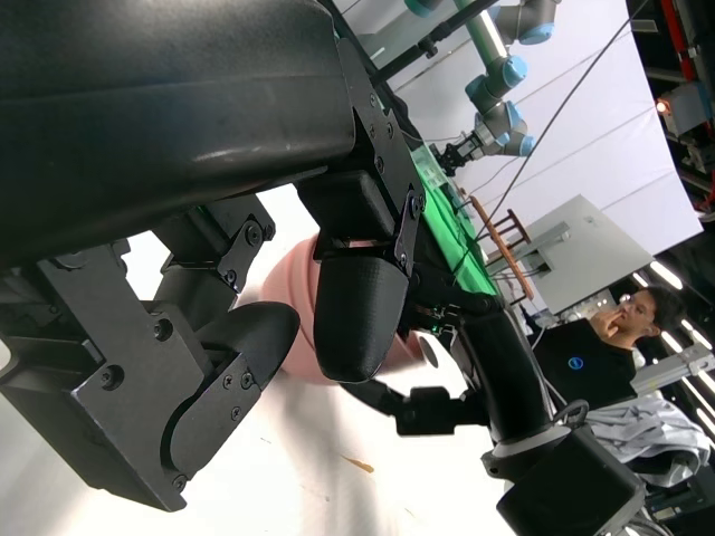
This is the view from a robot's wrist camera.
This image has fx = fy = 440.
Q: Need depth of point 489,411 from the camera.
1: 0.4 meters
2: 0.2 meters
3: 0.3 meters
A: 3
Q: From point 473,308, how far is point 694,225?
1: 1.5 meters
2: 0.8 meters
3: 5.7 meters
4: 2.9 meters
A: 4
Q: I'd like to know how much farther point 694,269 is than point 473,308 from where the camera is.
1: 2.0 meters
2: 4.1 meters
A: 2
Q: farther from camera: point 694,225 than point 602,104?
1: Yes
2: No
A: 1
